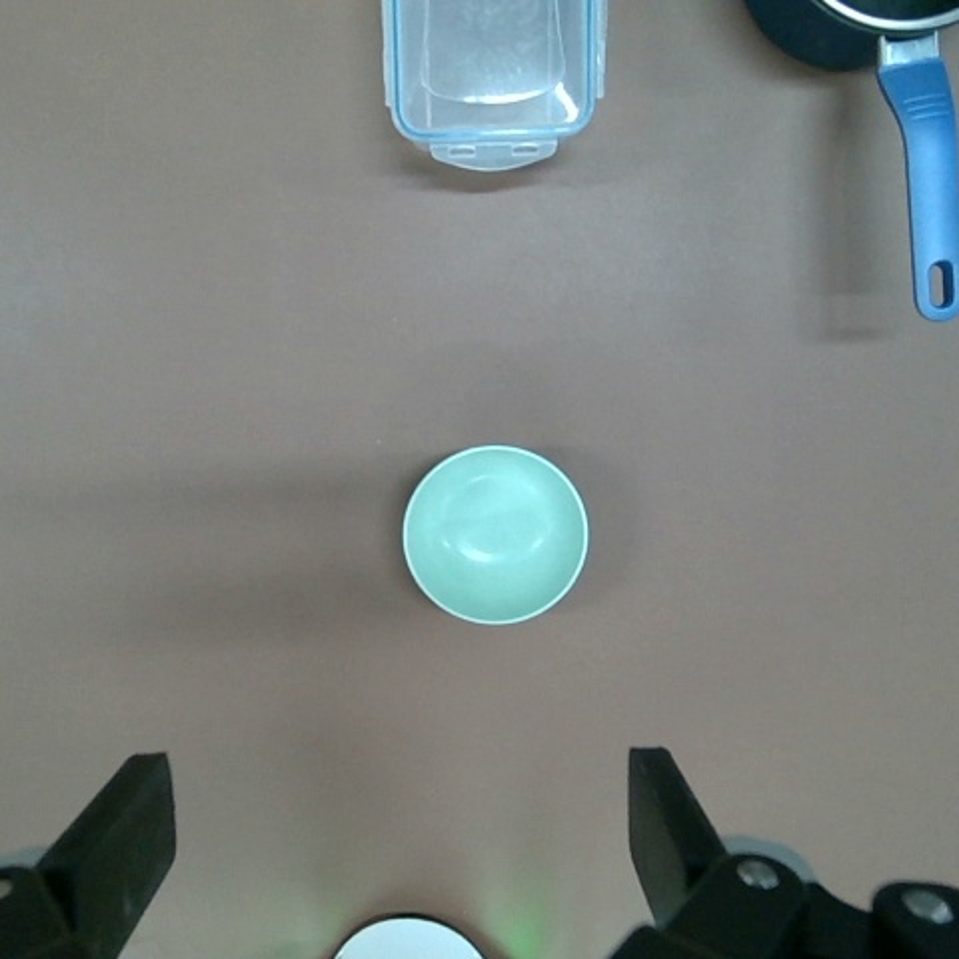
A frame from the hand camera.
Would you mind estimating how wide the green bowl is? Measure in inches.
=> 5.4
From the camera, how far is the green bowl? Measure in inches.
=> 23.9
